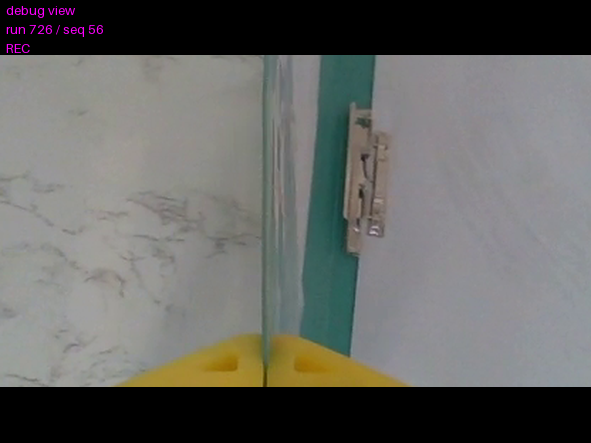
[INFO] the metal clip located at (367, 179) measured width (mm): 27
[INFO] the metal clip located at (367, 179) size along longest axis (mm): 90
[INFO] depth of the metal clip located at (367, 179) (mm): 353
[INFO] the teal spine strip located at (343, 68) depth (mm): 375
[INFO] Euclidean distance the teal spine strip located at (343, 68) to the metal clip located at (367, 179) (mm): 79
